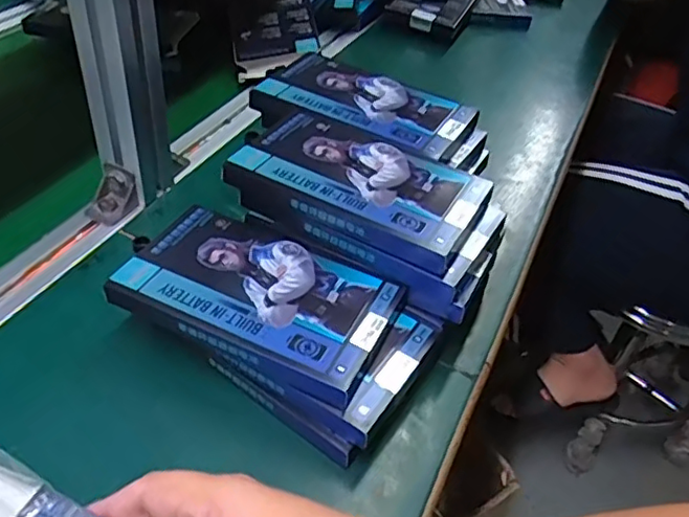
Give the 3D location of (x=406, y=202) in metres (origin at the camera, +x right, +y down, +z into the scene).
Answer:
(0.041, -0.037, 0.415)

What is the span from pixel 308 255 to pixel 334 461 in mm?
132

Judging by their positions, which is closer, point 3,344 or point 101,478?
point 101,478

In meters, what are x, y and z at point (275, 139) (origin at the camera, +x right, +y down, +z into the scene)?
(-0.050, -0.087, 0.460)

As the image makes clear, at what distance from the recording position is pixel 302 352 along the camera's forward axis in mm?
359

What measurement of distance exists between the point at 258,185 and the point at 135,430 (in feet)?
0.572

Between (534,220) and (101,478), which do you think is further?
(534,220)

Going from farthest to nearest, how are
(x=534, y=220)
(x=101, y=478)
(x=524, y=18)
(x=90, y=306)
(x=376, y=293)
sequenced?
(x=524, y=18) → (x=534, y=220) → (x=90, y=306) → (x=376, y=293) → (x=101, y=478)

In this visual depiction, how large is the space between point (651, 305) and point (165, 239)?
2.897ft

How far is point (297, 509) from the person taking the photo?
0.801ft

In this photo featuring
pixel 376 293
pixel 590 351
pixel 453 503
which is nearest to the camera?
pixel 376 293

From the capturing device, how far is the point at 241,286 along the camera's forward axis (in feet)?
1.289

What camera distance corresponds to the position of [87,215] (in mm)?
503

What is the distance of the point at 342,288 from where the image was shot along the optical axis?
40.1cm

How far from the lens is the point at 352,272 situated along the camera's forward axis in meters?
0.412

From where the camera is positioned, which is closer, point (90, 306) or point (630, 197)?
point (90, 306)

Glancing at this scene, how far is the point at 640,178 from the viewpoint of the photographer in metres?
0.920

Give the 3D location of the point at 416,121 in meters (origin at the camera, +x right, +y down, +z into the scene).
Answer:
(0.056, -0.107, 0.496)

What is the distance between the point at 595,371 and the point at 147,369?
921 mm

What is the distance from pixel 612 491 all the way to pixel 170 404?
3.445 ft

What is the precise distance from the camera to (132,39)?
437mm

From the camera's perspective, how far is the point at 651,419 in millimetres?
1195

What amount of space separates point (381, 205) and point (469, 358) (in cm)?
12.3
